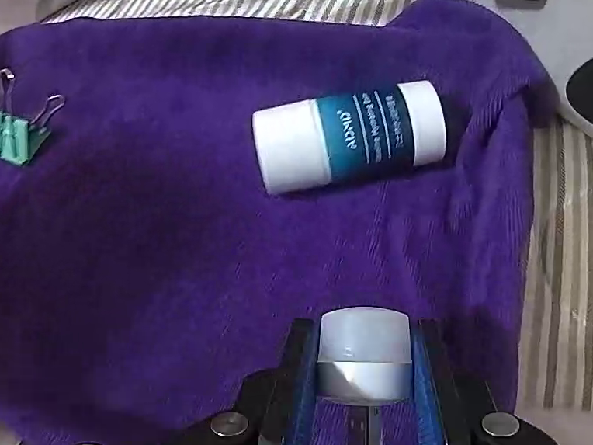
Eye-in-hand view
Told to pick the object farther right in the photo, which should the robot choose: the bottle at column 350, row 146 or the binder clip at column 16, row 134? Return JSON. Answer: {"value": "the bottle"}
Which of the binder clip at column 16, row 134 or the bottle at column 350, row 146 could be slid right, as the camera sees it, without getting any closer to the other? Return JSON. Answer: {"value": "the bottle"}
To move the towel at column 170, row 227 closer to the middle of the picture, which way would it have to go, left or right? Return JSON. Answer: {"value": "right"}
